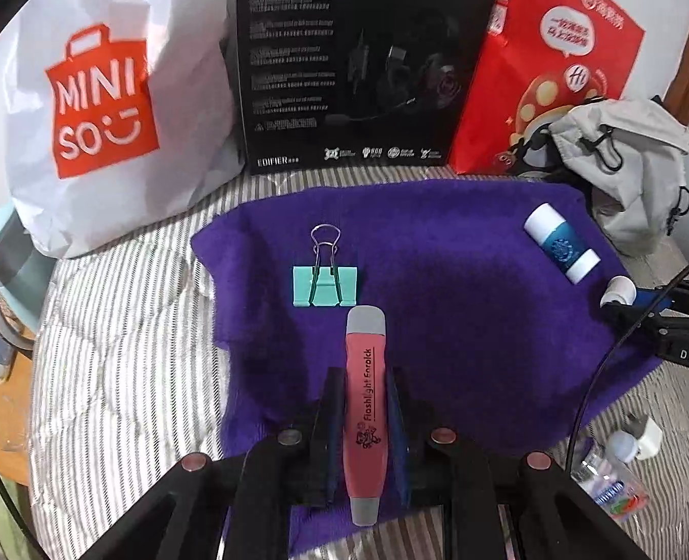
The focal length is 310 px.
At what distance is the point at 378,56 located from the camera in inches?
8.31

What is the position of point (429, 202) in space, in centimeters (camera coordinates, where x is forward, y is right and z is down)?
(24.5, 6.9, -6.4)

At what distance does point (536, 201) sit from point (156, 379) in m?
0.360

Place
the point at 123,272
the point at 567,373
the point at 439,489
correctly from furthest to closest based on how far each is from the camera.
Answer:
the point at 123,272, the point at 567,373, the point at 439,489

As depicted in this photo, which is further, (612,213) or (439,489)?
(612,213)

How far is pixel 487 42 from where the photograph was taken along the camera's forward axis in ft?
0.651

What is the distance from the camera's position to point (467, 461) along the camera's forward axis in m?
0.060

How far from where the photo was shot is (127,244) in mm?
239

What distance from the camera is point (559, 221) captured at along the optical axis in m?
0.229

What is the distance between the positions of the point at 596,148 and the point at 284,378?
13.11 inches

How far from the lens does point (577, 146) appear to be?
228 mm

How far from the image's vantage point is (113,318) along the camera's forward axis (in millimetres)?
197

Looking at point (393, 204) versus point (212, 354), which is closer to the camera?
point (212, 354)

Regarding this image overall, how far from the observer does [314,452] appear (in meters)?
0.069

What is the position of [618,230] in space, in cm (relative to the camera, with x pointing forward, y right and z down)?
(26.1, 32.2, -6.5)

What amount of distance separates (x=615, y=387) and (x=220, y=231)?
32.6 cm

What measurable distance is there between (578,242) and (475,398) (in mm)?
171

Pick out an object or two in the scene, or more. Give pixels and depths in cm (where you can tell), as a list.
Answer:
- black box (363, 60): 21.2 cm
- clear bottle (604, 479)
